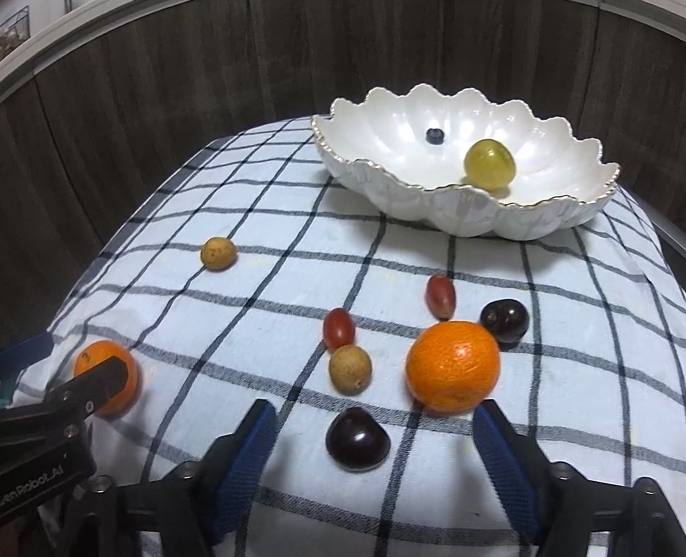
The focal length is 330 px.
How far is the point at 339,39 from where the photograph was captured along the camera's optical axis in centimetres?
54.3

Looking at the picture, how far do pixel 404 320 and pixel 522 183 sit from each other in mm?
220

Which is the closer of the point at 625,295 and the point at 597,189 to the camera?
the point at 625,295

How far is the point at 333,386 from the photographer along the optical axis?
165 millimetres

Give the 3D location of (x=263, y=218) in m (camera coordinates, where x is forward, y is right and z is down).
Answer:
(0.288, -0.071, -0.055)

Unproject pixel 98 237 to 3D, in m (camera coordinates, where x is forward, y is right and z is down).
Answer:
(0.536, -0.500, -0.097)

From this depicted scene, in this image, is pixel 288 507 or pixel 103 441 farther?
pixel 103 441

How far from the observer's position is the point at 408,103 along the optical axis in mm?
363

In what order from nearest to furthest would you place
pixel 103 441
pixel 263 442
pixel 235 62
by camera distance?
pixel 263 442, pixel 103 441, pixel 235 62

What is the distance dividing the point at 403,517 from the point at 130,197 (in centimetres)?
66.8

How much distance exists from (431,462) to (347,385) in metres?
0.06

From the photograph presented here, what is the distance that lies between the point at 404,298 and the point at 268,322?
0.09 meters

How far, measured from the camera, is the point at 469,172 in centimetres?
28.2

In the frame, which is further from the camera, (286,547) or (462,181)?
(462,181)

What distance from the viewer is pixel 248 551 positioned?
0.10m

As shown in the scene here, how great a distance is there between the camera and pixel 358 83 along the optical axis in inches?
24.80

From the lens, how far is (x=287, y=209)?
29.4 cm

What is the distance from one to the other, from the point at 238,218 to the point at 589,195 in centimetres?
31.1

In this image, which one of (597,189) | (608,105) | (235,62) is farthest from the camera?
(235,62)

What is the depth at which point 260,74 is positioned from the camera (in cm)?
52.6

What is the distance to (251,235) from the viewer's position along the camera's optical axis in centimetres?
27.0

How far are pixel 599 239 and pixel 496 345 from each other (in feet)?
0.66

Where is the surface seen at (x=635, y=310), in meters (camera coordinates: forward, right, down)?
(0.171, 0.213, 0.017)
